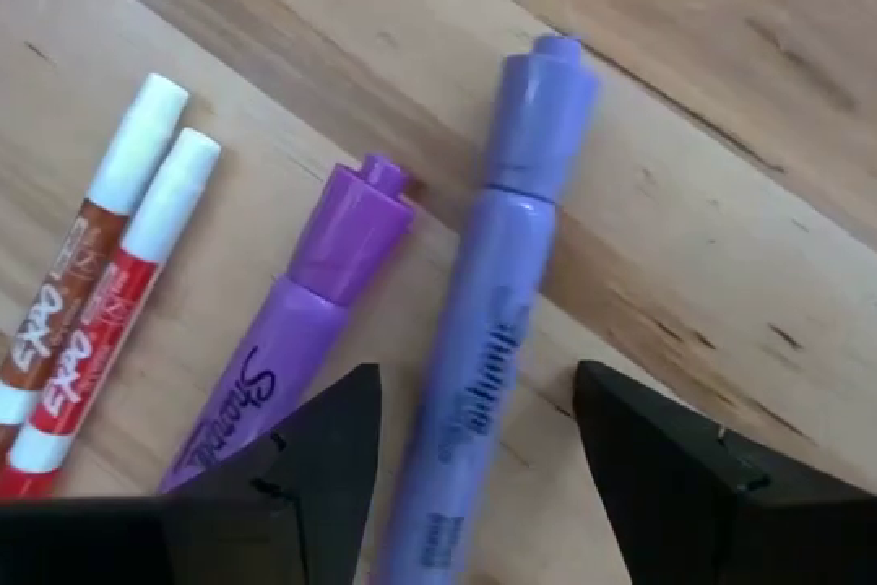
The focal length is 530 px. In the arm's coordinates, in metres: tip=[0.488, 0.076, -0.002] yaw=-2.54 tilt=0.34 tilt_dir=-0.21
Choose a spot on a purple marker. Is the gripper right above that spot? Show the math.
Purple marker: at (476, 366)
Where the gripper would land: (484, 382)
Error right in the image ~ 0.000 m
Error up in the image ~ 0.006 m
Image right, in the arm's axes = (cos(yaw), sin(yaw)) = (cos(-2.54), sin(-2.54)) = (-0.824, -0.566)
Image up, in the arm's axes = (-sin(yaw), cos(yaw)) = (0.566, -0.824)
Move = error right * image right + error up * image up = 0.000 * (-0.824, -0.566) + 0.006 * (0.566, -0.824) = (0.003, -0.005) m
Goal = tip + move = (0.488, 0.076) + (0.003, -0.005) = (0.491, 0.071) m
Distance to move = sqrt(0.003**2 + (-0.005)**2) = 0.006 m
Lined up (within 0.02 m)? 0.006 < 0.02, so yes
